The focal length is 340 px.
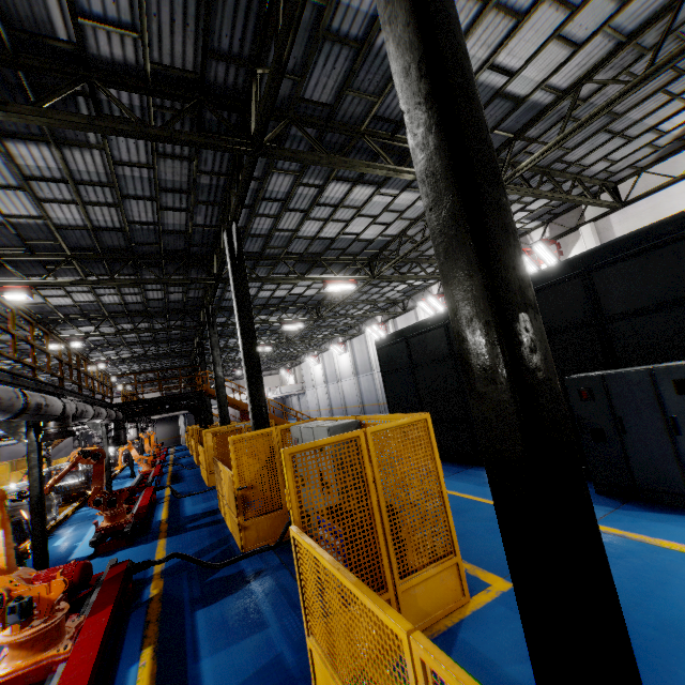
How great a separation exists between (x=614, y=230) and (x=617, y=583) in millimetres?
15407

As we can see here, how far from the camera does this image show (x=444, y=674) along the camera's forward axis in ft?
4.75

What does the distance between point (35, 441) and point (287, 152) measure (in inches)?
318

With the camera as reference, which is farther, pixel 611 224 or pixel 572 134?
pixel 611 224

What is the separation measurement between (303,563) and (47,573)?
344 centimetres

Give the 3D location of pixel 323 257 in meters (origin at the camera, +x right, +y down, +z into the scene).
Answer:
(-0.89, -4.06, 16.36)

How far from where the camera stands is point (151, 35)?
5.81 metres

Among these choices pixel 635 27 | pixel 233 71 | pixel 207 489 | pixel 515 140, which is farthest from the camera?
pixel 207 489

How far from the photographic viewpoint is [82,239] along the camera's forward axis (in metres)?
11.3

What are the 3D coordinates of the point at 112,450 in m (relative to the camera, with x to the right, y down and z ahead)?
(-15.01, 7.03, 22.39)

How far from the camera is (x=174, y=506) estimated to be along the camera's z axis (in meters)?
11.5

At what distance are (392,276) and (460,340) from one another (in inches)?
628

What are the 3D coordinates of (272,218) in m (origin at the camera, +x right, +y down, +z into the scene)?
(-2.50, -4.40, 12.20)

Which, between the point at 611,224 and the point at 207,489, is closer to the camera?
the point at 207,489

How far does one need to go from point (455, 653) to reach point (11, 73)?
1070 centimetres

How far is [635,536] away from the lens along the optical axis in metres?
4.79

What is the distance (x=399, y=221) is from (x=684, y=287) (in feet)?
33.0

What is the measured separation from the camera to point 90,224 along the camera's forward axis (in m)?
10.4

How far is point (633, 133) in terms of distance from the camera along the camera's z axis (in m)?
11.1

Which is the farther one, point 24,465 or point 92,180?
point 24,465

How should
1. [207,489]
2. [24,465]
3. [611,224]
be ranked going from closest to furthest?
1. [207,489]
2. [611,224]
3. [24,465]

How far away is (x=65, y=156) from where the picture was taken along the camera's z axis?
792 cm

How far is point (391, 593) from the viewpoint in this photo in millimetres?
3709
